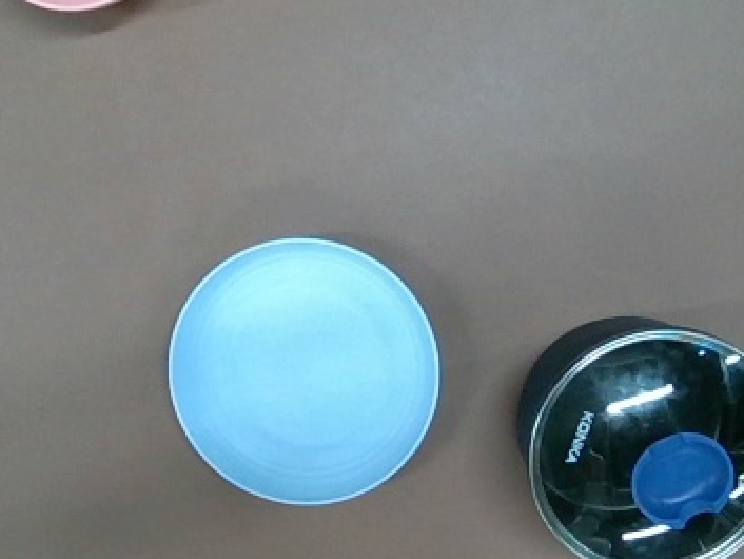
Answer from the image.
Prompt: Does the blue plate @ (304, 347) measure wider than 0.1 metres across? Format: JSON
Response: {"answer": true}

